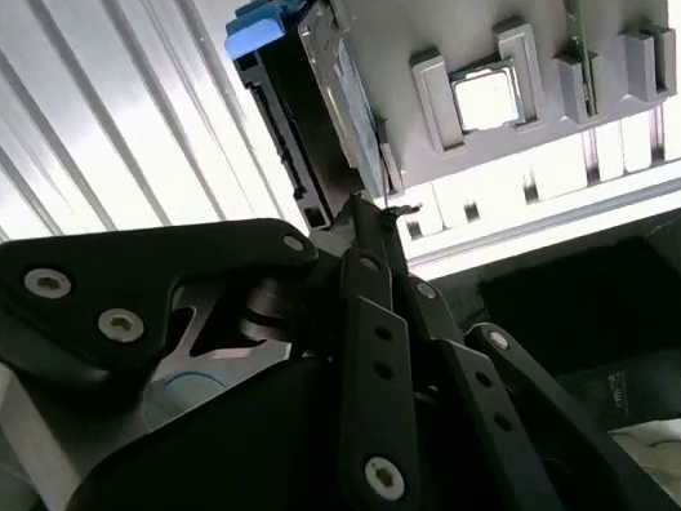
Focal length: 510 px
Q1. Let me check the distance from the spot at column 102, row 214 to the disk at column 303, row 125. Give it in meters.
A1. Around 0.243m.

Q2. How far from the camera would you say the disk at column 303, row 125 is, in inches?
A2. Somewhere near 6.3in.

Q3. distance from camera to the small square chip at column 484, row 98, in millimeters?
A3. Looks like 290mm.

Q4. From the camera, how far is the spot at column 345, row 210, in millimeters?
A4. Depth: 156mm.

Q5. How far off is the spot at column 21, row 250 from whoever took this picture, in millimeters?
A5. Somewhere near 75mm.

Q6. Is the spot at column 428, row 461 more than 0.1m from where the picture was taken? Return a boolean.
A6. false

